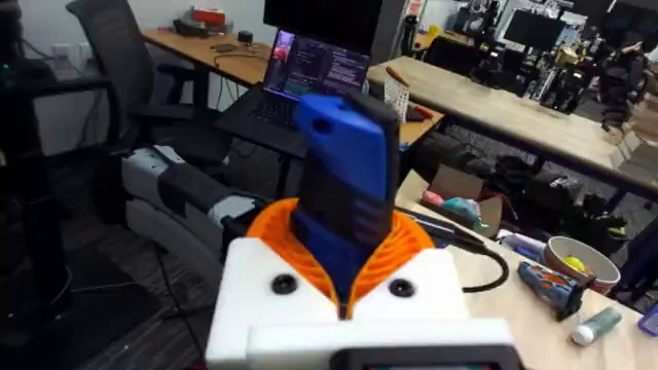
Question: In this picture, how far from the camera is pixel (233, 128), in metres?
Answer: 1.02 m

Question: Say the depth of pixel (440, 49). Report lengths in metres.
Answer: 3.55 m

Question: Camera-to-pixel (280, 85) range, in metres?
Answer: 1.17 m

